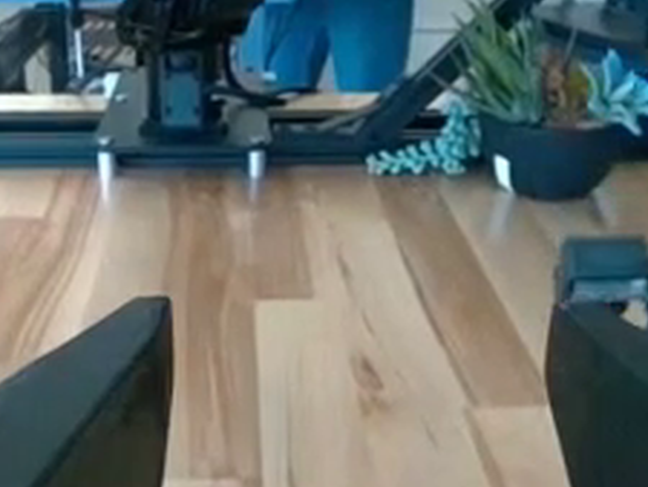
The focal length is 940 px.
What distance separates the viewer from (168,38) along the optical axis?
0.652 meters

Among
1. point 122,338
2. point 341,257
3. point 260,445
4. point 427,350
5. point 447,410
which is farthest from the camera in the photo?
point 341,257

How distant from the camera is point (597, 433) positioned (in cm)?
9.5

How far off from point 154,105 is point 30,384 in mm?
615

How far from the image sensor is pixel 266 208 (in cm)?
61.9

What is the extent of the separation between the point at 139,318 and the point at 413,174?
1.945 ft

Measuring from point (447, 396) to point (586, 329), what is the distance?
1.112 ft

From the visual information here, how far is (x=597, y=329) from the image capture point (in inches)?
3.84

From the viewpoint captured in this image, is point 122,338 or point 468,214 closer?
point 122,338

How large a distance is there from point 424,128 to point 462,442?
1.146 ft

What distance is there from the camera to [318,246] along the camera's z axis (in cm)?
57.0

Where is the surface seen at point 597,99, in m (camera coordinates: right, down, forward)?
(0.178, -0.094, 0.608)

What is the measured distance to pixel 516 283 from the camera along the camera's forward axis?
0.533m

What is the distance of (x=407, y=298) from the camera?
51.2cm

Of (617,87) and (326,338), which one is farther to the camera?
(617,87)

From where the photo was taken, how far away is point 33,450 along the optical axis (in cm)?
6.9

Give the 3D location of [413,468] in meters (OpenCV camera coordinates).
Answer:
(0.036, 0.090, 0.384)

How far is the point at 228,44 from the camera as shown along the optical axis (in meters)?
0.678

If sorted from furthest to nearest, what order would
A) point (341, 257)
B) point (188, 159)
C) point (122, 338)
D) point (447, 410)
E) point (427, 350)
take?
1. point (188, 159)
2. point (341, 257)
3. point (427, 350)
4. point (447, 410)
5. point (122, 338)

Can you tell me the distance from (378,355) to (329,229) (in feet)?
0.491

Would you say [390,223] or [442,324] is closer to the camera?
[442,324]

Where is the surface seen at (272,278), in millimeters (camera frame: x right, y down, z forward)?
(-30, 19, 529)

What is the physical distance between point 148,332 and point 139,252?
0.470 m
